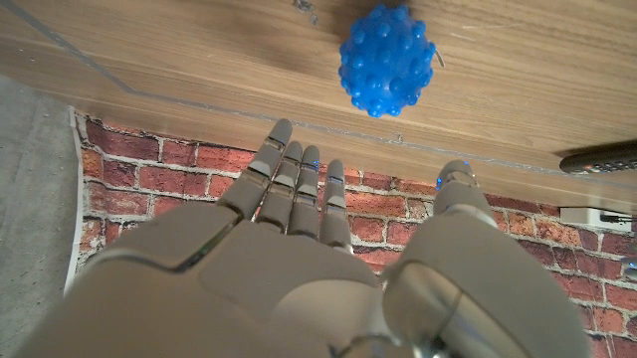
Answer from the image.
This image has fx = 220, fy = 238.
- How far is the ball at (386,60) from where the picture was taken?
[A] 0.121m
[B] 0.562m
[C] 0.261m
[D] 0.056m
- A
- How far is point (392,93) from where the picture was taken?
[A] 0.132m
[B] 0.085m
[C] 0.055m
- A
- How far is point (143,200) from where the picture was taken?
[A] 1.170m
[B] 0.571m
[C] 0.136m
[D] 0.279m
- B
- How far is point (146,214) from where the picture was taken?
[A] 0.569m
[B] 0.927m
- A
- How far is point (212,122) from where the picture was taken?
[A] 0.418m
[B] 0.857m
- A
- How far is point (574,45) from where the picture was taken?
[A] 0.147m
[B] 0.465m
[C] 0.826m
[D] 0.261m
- A
